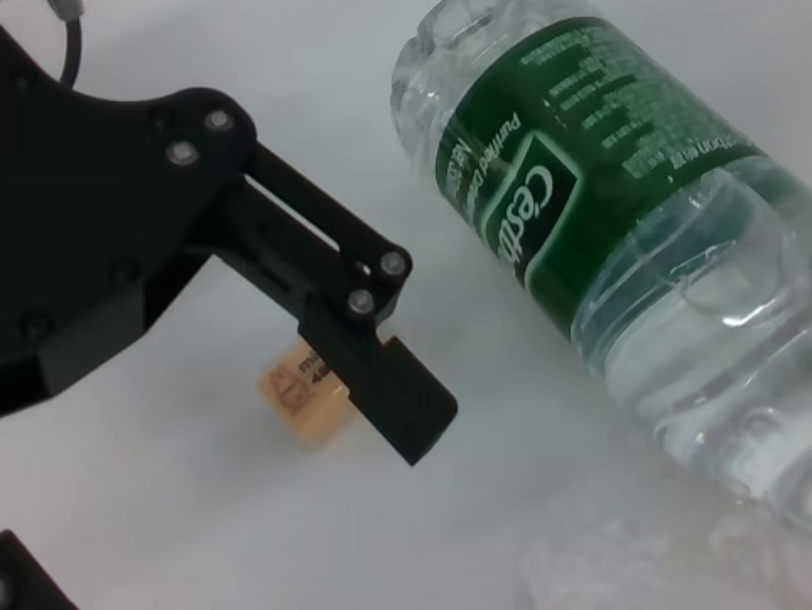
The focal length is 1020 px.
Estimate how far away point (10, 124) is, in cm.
15.0
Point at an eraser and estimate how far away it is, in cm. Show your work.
Position in the image: (311, 396)
Edge pixels: (274, 361), (338, 429)
Apparent size = √((338 − 274)² + (429 − 361)²) = 93 px
Physical size ≈ 2.4 cm
Distance = focal length × physical size / apparent size = 1020 × 2.4 / 93 = 26.3 cm
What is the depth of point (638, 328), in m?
0.200
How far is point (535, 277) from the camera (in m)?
0.222
